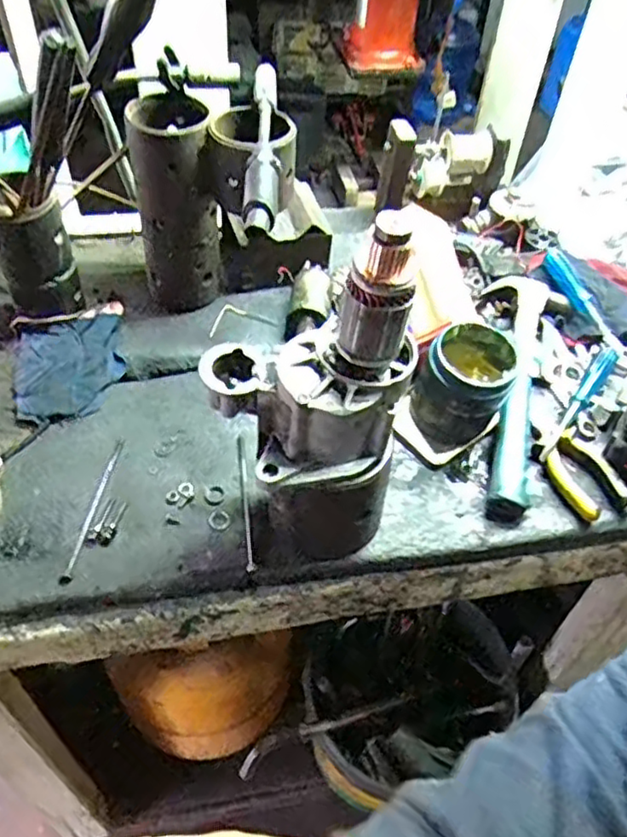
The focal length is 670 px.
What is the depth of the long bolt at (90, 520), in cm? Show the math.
Endpoints: (121, 440), (62, 585)
Real size: about 15.3 cm
Apparent size = sqrt((121 - 62)^2 + (585 - 440)^2) = 157 px
Depth = focal length * real size / apparent size = 670 * 15.3 / 157 = 65.3 cm
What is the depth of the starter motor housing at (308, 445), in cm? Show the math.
Endpoints: (309, 329), (309, 561)
Real size: about 20.5 cm
Apparent size = 561 - 329 = 232 px
Depth = focal length * real size / apparent size = 670 * 20.5 / 232 = 59.2 cm
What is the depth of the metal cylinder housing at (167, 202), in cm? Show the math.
Endpoints: (164, 91), (185, 312)
Real size: about 25.6 cm
Apparent size = sqrt((185 - 164)^2 + (312 - 91)^2) = 222 px
Depth = focal length * real size / apparent size = 670 * 25.6 / 222 = 77.3 cm
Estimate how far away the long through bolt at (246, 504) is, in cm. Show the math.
Endpoints: (241, 434), (251, 574)
Real size: about 14.0 cm
Apparent size = sqrt((251 - 241)^2 + (574 - 434)^2) = 140 px
Depth = focal length * real size / apparent size = 670 * 14.0 / 140 = 67.0 cm
